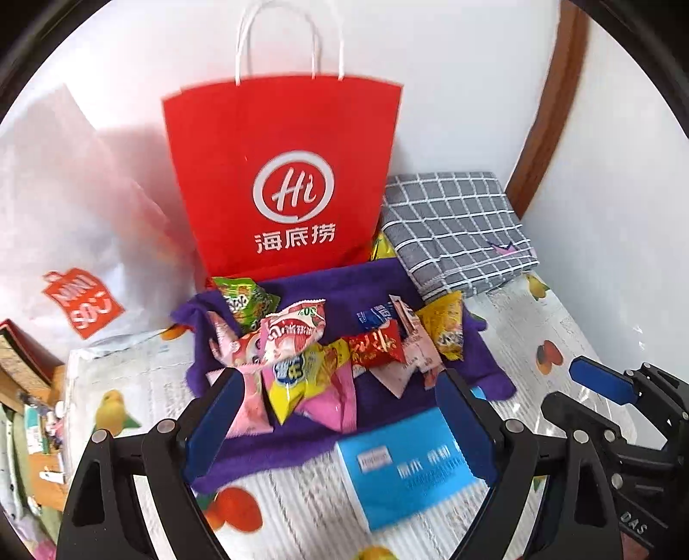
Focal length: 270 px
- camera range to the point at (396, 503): 16.1 centimeters
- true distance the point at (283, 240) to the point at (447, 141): 35.4 centimeters
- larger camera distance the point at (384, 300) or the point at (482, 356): The point at (384, 300)
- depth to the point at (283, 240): 29.9 centimeters
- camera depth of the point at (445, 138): 38.5 centimeters
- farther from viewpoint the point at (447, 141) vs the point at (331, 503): The point at (447, 141)
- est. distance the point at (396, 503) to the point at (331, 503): 7.6 centimeters
